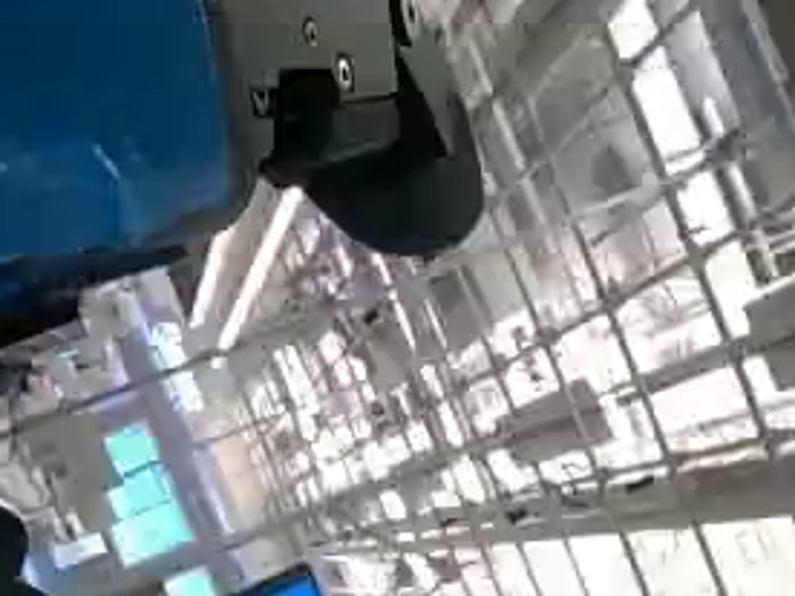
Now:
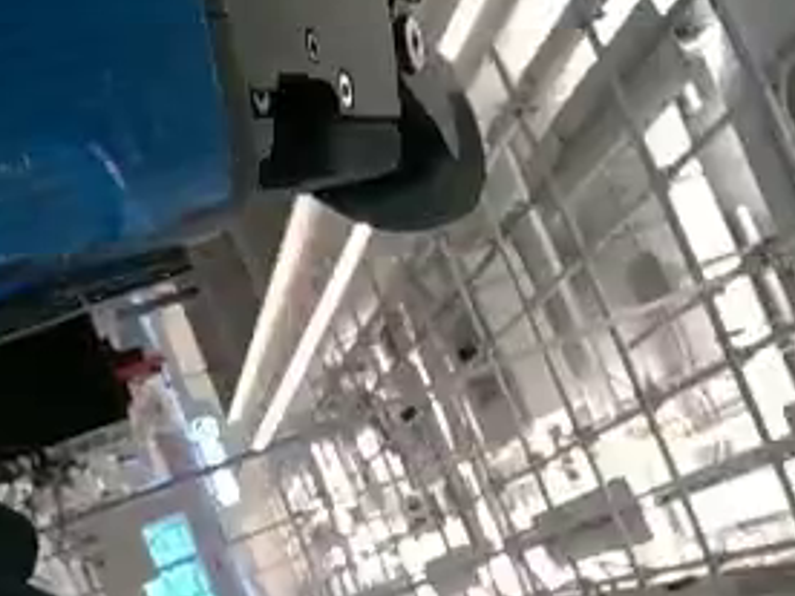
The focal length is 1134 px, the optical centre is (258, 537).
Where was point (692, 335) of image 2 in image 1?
[655, 232]
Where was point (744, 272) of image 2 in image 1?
[707, 166]
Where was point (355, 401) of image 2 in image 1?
[317, 305]
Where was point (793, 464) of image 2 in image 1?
[752, 363]
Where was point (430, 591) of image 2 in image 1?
[394, 496]
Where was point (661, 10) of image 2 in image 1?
out of view
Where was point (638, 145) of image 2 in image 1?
[602, 35]
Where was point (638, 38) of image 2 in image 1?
out of view
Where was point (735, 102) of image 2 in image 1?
out of view
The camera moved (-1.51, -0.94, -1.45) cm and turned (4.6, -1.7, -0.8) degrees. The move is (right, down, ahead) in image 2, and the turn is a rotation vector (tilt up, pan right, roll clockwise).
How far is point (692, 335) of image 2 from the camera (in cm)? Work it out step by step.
Match in image 1: (655, 232)
Lens distortion: small
With the camera's turn undone = (655, 232) rotated by (-4.6, 1.7, 0.8) degrees = (689, 331)
Disparity in y = 331 - 335 = -4 px, too small to triangulate
Depth by eye ~ 383.5 cm
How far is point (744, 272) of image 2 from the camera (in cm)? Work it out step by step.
Match in image 1: (707, 166)
Lens distortion: small
With the camera's turn undone = (707, 166) rotated by (-4.6, 1.7, 0.8) degrees = (740, 267)
Disparity in y = 267 - 272 = -5 px, too small to triangulate
Depth by eye ~ 332.2 cm
